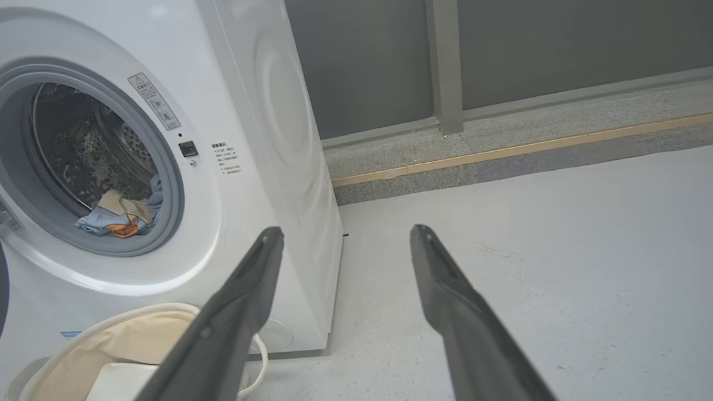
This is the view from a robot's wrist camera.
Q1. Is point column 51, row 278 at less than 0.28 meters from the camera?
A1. No.

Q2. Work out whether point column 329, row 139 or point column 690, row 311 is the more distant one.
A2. point column 329, row 139

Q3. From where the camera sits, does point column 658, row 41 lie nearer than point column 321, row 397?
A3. No.

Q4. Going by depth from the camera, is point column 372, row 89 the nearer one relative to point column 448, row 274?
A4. No.

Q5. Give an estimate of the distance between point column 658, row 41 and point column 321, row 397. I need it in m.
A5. 1.698

